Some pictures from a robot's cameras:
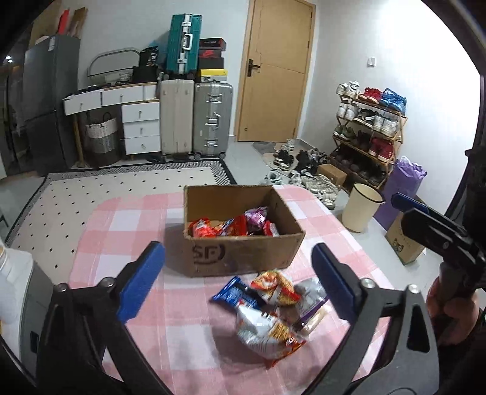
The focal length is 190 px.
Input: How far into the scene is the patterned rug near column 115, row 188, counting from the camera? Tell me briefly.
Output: Its depth is about 4 feet.
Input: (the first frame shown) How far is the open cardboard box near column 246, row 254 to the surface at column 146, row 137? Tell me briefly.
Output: It comes to 5 feet.
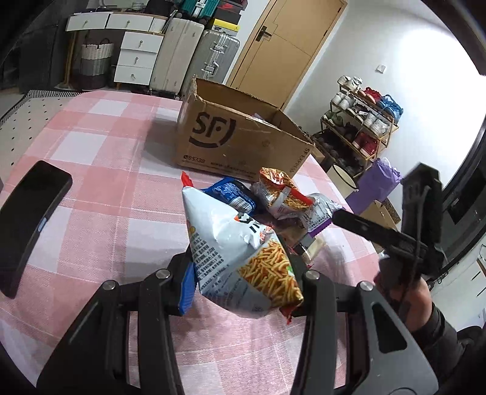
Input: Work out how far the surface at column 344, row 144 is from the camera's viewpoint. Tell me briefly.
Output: Its depth is about 5 feet.
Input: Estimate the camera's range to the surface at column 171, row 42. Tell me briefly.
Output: 3 feet, roughly.
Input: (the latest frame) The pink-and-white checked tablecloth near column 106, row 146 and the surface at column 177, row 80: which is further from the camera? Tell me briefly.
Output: The surface at column 177, row 80 lies farther out.
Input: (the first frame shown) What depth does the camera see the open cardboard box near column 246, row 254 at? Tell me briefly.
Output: It's about 1 foot away.
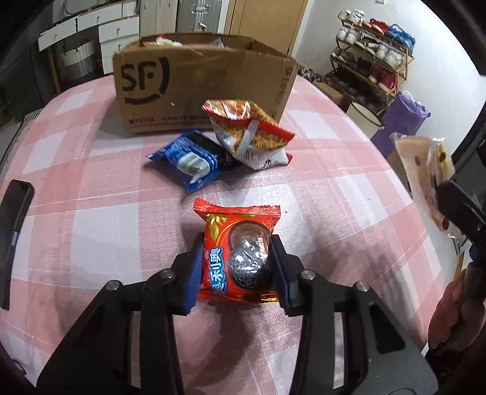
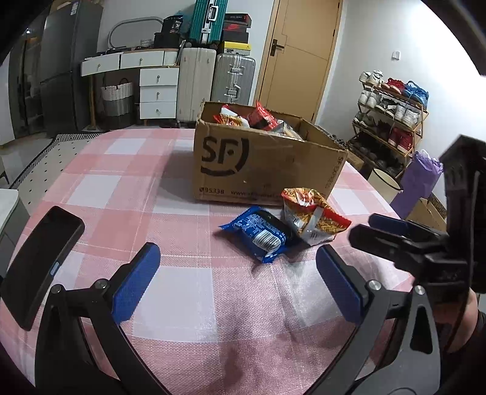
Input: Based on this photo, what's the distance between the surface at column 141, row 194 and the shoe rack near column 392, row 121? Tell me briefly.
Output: approx 6 feet
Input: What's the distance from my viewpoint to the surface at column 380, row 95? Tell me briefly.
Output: About 4 feet.
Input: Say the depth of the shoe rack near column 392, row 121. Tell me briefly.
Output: Around 4 feet.
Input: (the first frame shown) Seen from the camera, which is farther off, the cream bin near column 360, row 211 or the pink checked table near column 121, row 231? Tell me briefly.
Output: The cream bin is the farther one.
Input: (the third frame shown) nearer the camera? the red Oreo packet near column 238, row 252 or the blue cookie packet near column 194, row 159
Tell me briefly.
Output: Pretty sure it's the red Oreo packet.
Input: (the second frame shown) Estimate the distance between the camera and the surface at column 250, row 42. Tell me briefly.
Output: Close to 5 feet.
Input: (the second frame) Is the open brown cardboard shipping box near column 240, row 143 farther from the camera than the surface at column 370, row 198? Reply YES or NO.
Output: NO.
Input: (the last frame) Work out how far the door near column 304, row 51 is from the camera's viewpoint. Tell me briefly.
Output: Somewhere near 6 feet.
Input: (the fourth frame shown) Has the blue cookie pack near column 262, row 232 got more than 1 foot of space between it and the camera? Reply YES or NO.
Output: NO.
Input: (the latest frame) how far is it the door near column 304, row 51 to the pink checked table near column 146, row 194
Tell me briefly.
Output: That's roughly 8 feet.
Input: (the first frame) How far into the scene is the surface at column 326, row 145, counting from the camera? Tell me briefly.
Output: Roughly 7 feet.
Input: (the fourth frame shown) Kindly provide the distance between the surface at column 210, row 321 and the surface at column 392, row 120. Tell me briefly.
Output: Estimated: 6 feet.
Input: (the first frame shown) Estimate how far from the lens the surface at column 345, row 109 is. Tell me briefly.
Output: It's roughly 5 feet from the lens.
